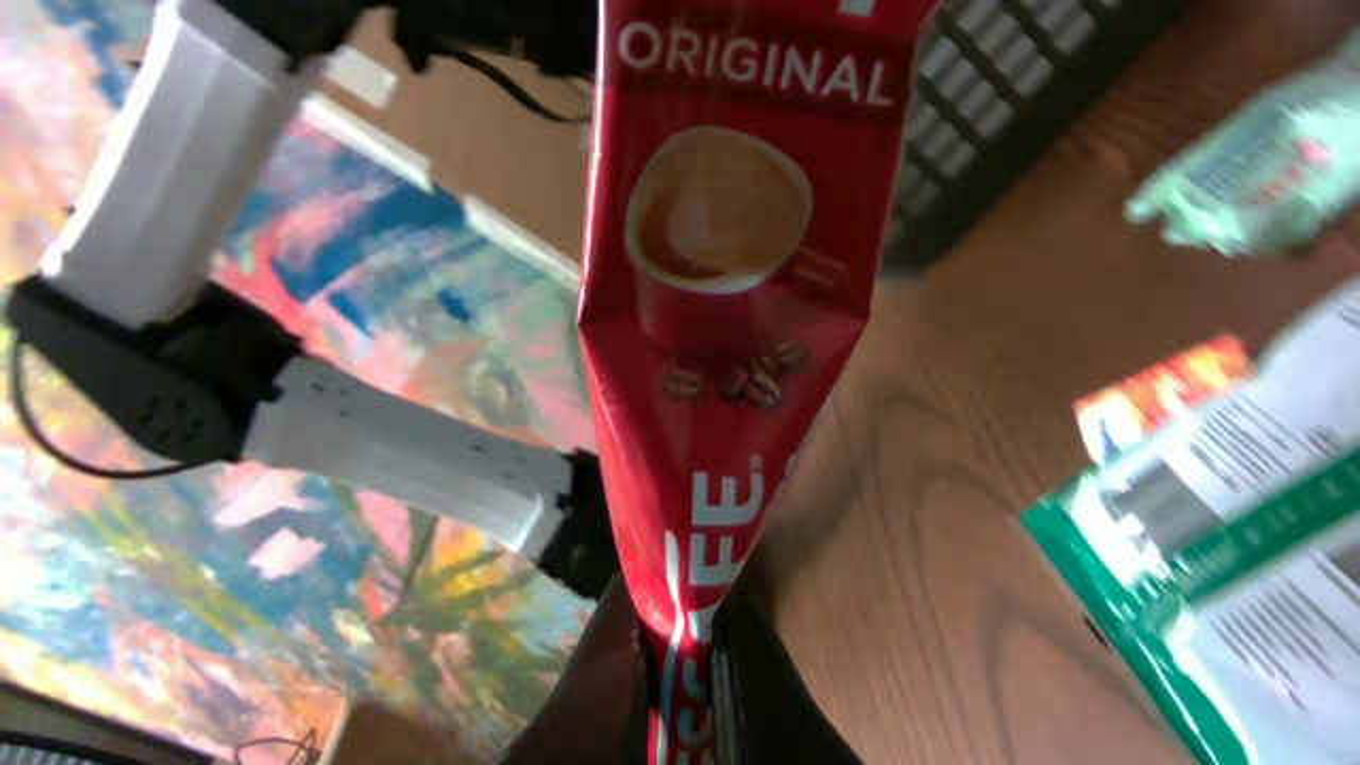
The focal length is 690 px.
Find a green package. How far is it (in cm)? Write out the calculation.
Position in the image: (1259, 188)
Edges: (1237, 115), (1321, 227)
Size in pixels = sqrt((1321 - 1237)^2 + (227 - 115)^2) = 140 px
Real size: about 6.9 cm
Depth = focal length * real size / size in pixels = 690 * 6.9 / 140 = 34.0 cm
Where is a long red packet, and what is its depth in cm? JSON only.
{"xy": [691, 423], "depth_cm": 8.5}
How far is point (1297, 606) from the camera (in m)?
0.239
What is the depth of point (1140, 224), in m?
0.407
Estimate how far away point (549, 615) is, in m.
1.401
